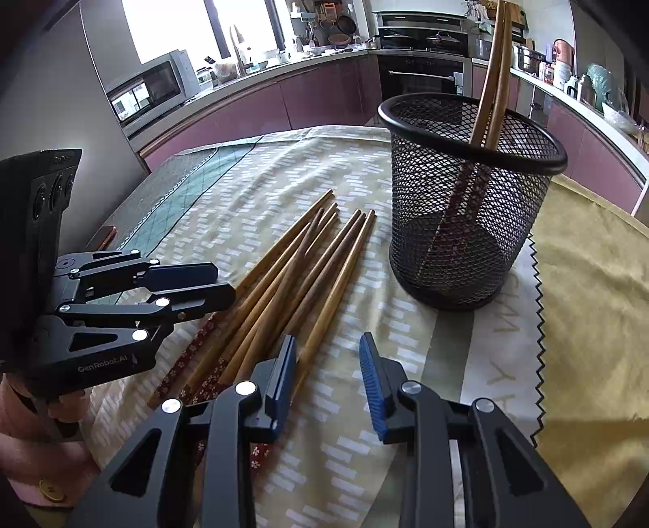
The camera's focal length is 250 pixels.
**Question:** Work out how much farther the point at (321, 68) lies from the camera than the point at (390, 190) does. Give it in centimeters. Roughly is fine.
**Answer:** Depth difference is 91 centimeters.

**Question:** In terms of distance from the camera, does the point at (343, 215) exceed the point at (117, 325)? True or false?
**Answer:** true

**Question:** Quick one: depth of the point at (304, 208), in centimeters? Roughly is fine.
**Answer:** Roughly 21 centimeters.

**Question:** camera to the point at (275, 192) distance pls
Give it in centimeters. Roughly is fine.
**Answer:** Close to 23 centimeters.

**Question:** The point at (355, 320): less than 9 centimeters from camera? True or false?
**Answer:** false

